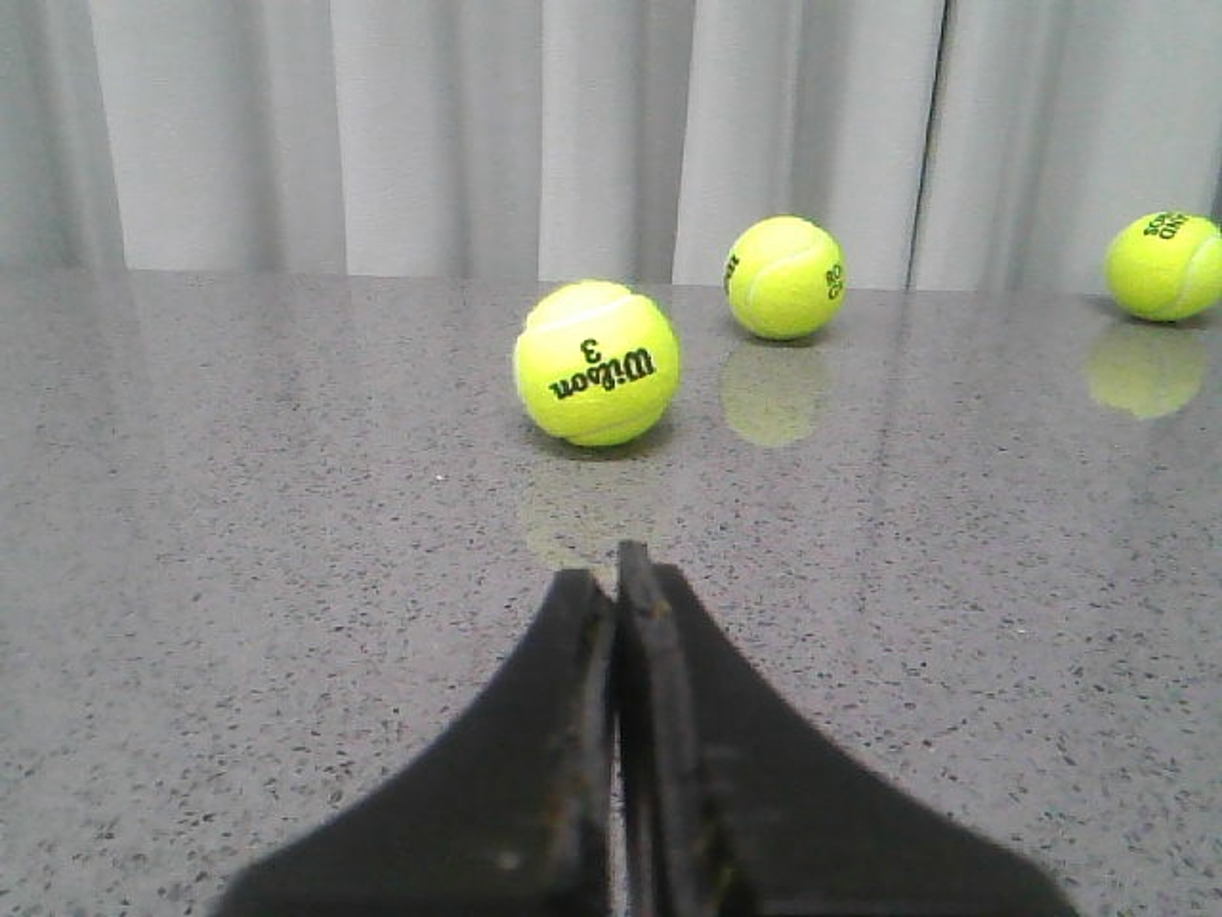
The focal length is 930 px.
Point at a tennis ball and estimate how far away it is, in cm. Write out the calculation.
Pixel: (596, 365)
Edge pixels: (512, 363), (680, 363)
Apparent size = 680 - 512 = 168 px
Physical size ≈ 7.0 cm
Depth = focal length × physical size / apparent size = 930 × 7.0 / 168 = 38.8 cm
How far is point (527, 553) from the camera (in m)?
0.324
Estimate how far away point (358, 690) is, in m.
0.255
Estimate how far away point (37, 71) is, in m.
0.649
